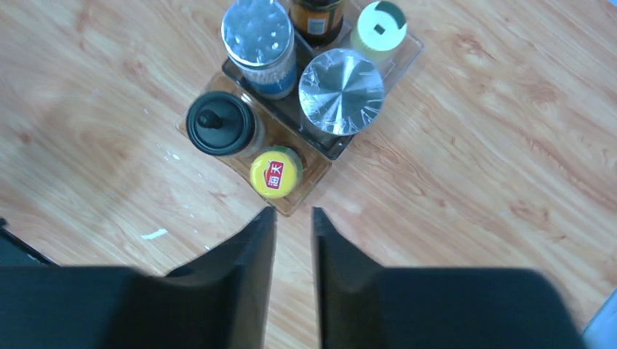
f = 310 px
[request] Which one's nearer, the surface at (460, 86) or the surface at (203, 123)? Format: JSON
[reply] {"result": "surface at (203, 123)"}
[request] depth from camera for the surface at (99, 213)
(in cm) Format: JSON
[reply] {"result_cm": 41.0}
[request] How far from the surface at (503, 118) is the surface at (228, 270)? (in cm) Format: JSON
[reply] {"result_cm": 44.4}
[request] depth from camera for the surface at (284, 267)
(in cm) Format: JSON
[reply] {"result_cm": 41.5}
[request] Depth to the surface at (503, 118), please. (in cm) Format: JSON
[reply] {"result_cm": 40.7}
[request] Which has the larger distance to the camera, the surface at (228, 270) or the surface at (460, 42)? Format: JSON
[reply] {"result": "surface at (460, 42)"}
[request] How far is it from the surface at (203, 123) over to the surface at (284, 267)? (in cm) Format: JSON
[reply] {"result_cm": 23.6}
